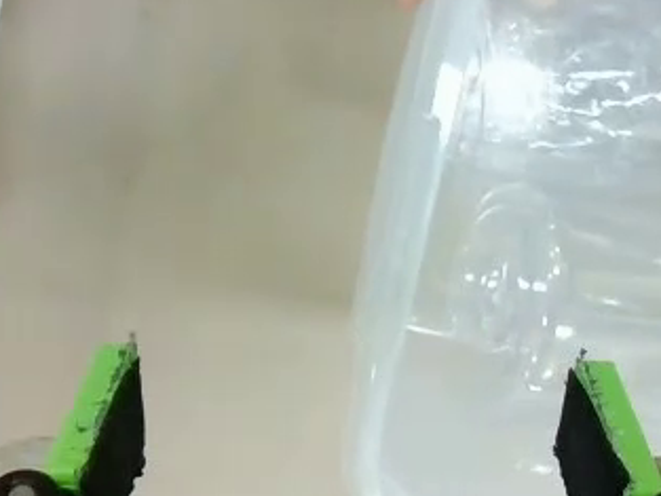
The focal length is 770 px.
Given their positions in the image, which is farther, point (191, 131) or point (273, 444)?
point (273, 444)

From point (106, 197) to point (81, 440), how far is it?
0.258 meters

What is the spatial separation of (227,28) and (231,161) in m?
0.063

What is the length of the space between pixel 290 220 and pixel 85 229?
3.94 inches

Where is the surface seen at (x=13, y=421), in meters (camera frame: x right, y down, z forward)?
(-0.167, 0.095, 0.378)

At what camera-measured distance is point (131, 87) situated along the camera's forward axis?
13.45 inches

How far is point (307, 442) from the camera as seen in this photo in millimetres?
412

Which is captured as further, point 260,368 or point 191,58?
point 260,368

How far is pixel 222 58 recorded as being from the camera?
346mm

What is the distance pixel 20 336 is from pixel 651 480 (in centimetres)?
33.1

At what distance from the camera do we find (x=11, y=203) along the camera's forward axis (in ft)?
1.135

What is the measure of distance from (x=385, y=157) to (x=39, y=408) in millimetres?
222

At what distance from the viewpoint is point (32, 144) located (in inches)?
13.39

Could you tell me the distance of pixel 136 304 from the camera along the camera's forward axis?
14.65 inches

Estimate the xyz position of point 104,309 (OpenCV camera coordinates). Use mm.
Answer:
(-112, 32, 369)

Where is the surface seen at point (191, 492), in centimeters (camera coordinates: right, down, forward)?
(-7.6, 13.7, 40.8)

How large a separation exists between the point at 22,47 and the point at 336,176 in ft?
0.536

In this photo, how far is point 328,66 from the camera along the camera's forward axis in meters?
0.356

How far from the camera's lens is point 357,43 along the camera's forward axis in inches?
14.00

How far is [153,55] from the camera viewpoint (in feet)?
1.114
